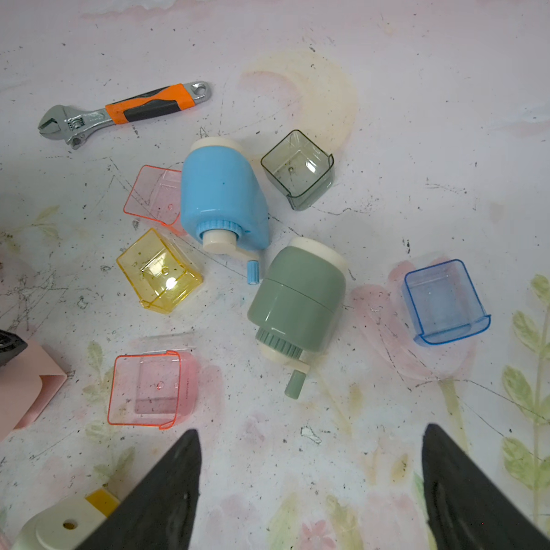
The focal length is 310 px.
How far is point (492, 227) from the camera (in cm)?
28.5
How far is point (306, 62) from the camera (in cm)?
35.7
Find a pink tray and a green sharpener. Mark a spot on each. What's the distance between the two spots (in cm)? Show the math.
Pink tray: at (149, 391), depth ~ 27.8 cm
Green sharpener: at (297, 305), depth ~ 19.9 cm
Gap across the image ~ 15.9 cm
Depth gap = 27.8 - 19.9 = 7.9 cm
Total distance = sqrt(gap across the image**2 + depth gap**2) = sqrt(15.9**2 + 7.9**2) = 17.8 cm
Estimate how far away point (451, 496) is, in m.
0.077
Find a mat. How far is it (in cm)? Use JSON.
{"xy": [492, 144], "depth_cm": 30.7}
